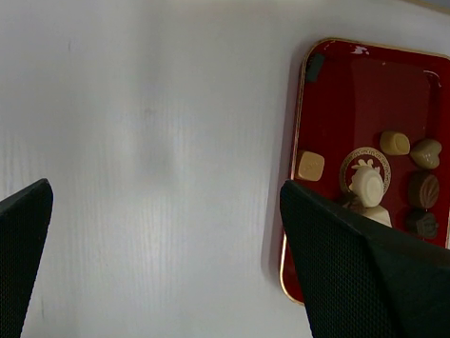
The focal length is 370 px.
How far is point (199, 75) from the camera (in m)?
0.326
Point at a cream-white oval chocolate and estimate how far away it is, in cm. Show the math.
Position in the image: (368, 186)
Endpoints: (368, 167), (368, 207)
Apparent size = 207 - 167 = 40 px
Actual size ≈ 3.7 cm
Depth = focal length · actual size / apparent size = 370 · 3.7 / 40 = 34.2 cm
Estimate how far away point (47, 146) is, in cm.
30.7
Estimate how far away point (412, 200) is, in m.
0.356
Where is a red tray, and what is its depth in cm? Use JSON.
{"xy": [370, 90], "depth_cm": 35.2}
